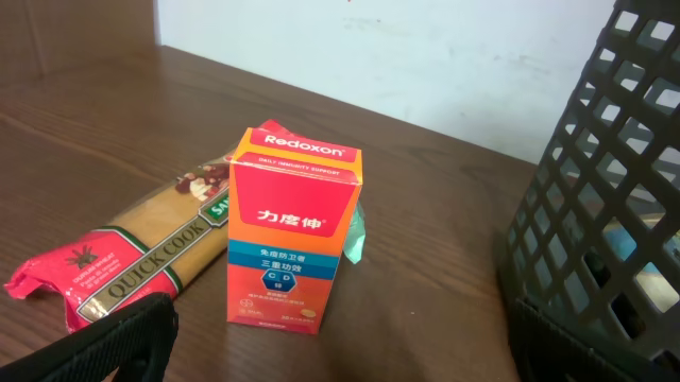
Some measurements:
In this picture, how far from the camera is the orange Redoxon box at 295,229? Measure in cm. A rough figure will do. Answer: 20
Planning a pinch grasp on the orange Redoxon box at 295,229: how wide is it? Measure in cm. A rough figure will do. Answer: 7
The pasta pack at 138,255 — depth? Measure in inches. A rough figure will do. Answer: 10
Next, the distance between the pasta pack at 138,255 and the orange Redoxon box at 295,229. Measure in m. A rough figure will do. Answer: 0.13
